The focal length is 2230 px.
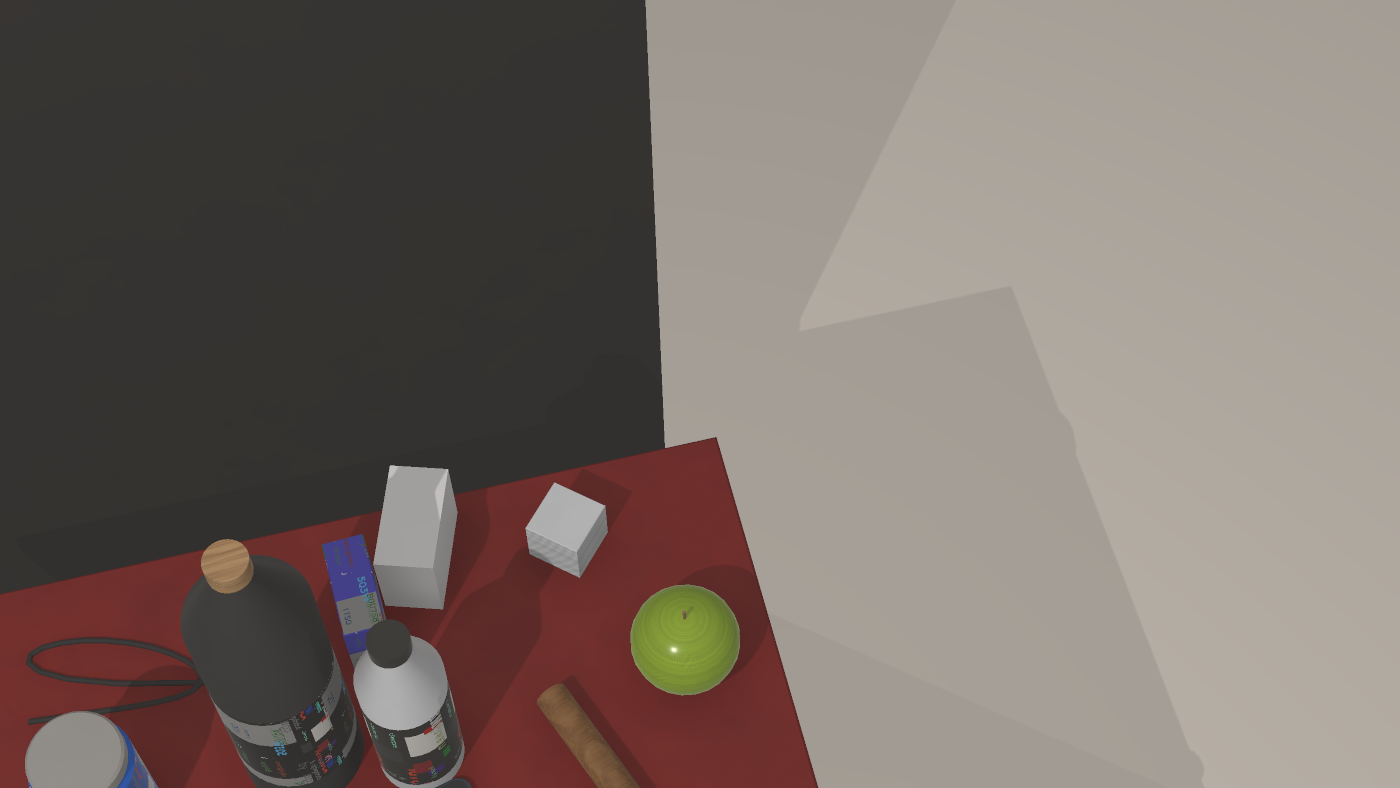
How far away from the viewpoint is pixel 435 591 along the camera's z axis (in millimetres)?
1690

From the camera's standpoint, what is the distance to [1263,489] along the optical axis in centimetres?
266.2

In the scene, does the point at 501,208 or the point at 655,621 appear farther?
the point at 501,208

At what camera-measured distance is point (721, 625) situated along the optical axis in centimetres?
163.4

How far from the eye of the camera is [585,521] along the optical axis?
1704 mm

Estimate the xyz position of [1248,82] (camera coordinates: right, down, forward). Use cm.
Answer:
(73.2, -41.6, 298.0)

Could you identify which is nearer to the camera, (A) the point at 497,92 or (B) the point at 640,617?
(B) the point at 640,617

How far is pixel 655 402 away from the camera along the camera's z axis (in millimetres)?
2250

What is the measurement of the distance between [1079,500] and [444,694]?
4.196 feet

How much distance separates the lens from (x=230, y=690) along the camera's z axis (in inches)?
57.44

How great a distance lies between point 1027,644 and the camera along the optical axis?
256.1 centimetres

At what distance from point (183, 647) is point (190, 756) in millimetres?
90

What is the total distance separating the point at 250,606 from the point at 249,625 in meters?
0.014

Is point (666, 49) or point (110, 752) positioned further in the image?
point (666, 49)

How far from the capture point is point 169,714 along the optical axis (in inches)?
65.89

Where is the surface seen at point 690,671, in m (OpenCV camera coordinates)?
(-0.007, 0.202, 1.625)

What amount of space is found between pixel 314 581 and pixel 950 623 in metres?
1.036
